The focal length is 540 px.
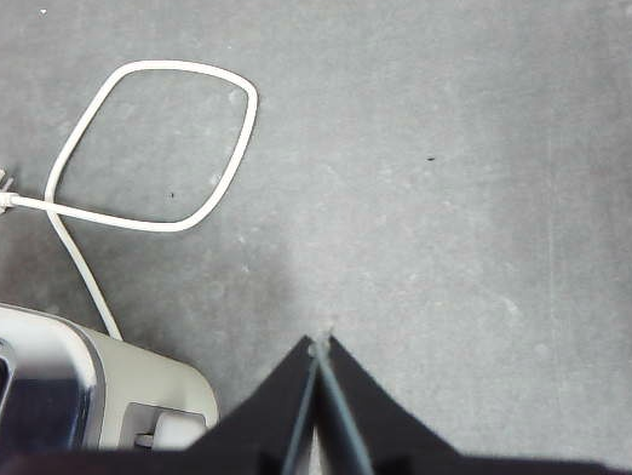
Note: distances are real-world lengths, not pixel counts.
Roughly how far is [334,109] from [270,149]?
67 millimetres

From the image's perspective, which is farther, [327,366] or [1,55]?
[1,55]

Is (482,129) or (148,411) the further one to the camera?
(482,129)

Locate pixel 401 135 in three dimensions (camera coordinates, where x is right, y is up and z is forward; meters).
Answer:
(0.072, 0.087, 0.462)

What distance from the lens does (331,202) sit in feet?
1.48

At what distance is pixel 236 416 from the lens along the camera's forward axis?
89 millimetres

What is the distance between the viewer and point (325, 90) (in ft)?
1.61

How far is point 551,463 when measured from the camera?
2.30 inches

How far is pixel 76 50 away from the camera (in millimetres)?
558

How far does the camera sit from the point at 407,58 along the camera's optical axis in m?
0.49

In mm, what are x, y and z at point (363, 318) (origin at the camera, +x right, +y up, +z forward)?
(36, -61, 413)

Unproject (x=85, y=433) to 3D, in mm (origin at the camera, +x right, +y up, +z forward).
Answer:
(-100, -85, 239)

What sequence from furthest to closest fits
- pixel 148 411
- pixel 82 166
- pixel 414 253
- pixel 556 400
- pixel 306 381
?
pixel 82 166
pixel 414 253
pixel 556 400
pixel 148 411
pixel 306 381

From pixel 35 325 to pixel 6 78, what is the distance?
0.41 metres

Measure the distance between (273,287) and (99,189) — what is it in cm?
18.9

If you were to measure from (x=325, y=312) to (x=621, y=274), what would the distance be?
218 mm

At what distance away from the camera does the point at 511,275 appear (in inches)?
15.94

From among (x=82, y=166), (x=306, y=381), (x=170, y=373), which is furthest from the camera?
(x=82, y=166)

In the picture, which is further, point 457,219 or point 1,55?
point 1,55

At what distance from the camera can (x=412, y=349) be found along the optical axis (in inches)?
15.69

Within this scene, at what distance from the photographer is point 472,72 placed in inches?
18.55

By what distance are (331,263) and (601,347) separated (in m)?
0.20

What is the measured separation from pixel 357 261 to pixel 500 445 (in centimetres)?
16.5
